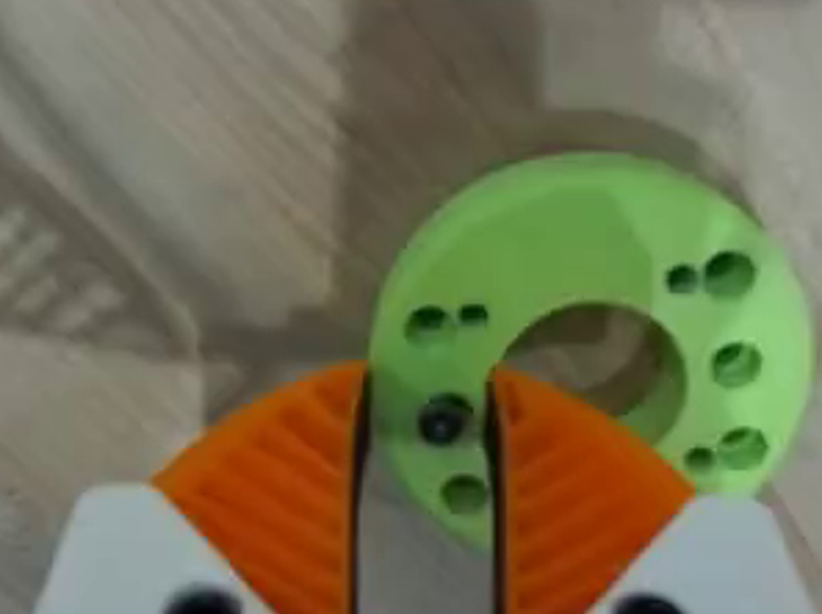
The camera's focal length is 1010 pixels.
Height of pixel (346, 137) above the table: 0 centimetres
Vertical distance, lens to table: 19 centimetres
